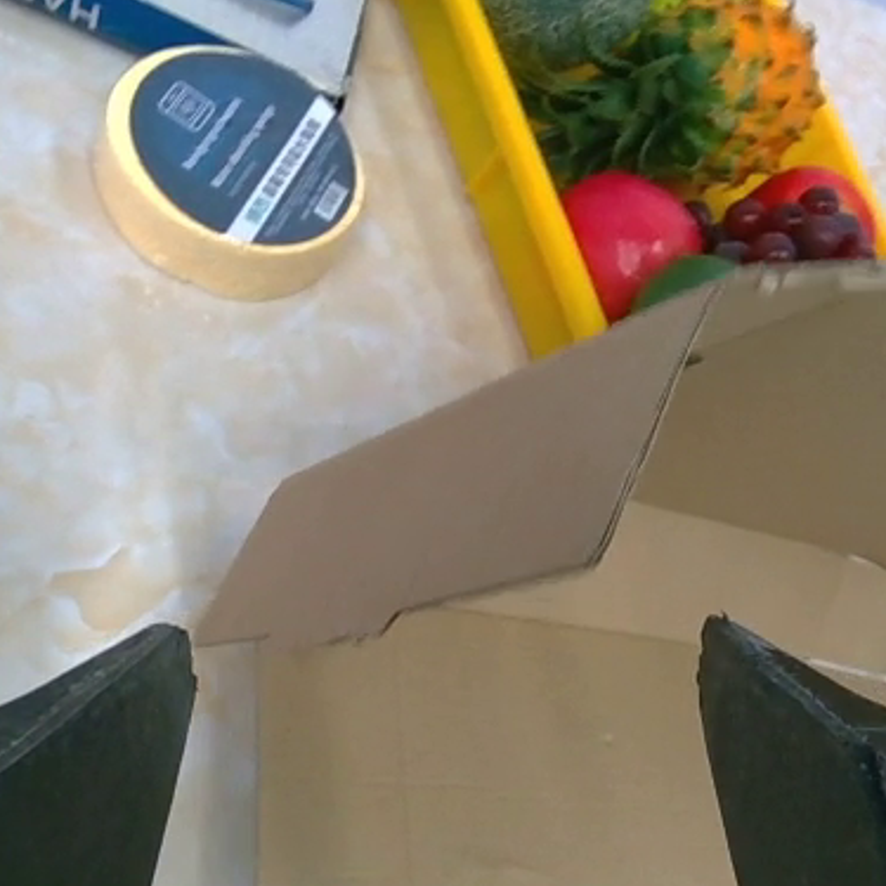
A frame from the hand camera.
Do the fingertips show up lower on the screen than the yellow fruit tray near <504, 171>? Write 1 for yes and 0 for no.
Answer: 1
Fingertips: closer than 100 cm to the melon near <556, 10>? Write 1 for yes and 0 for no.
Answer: 1
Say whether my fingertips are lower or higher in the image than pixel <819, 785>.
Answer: higher
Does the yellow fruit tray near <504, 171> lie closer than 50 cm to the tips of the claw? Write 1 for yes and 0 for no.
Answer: 1
